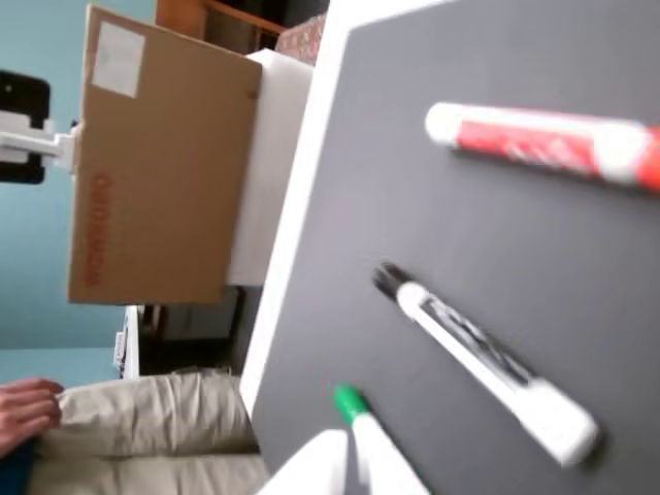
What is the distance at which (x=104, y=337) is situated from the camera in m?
3.88

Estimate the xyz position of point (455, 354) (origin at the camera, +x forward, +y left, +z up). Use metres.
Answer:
(0.164, -0.058, -0.046)

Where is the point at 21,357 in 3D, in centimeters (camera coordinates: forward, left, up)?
(358.7, 310.7, -106.2)

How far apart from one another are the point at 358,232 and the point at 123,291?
1.721 feet

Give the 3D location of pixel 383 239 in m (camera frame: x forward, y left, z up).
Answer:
(0.238, -0.037, 0.008)

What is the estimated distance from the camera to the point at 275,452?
0.36 metres

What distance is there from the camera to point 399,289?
202 mm

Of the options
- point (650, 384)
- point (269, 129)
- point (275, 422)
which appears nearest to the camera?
point (650, 384)

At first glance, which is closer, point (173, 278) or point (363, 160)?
point (363, 160)

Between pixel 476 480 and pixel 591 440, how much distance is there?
0.220 ft

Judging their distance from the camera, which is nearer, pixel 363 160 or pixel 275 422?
pixel 363 160

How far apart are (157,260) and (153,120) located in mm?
232

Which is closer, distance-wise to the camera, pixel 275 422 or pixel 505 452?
pixel 505 452

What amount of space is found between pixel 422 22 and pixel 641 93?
0.14m

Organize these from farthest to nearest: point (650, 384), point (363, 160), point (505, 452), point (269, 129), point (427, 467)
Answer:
point (269, 129) > point (363, 160) > point (427, 467) > point (505, 452) > point (650, 384)

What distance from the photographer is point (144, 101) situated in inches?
21.27

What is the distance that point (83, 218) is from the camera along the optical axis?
1.828 ft

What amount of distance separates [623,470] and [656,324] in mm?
51

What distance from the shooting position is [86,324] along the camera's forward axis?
12.177 ft

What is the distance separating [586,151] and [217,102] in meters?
0.58

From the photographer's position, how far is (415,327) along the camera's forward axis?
0.21m

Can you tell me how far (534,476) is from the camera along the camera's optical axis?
14.4 centimetres

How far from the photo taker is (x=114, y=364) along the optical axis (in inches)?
151.32
